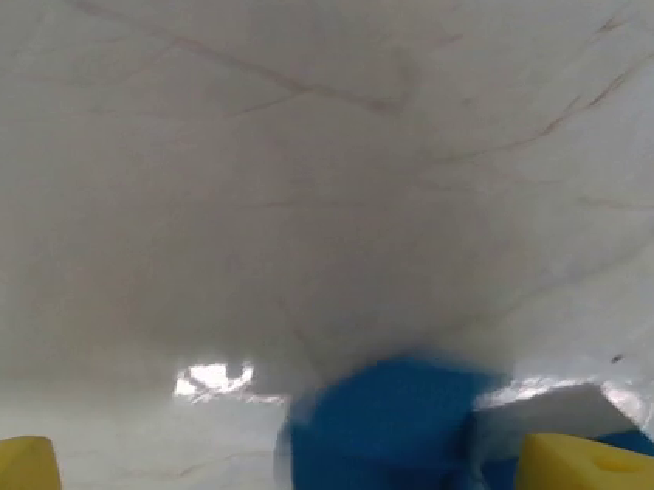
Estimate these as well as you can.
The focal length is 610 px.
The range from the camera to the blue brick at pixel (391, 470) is 12.0 centimeters.
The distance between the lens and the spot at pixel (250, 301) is 11.0 centimeters.
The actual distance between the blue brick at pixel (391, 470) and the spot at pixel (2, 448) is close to 7.1 centimeters.
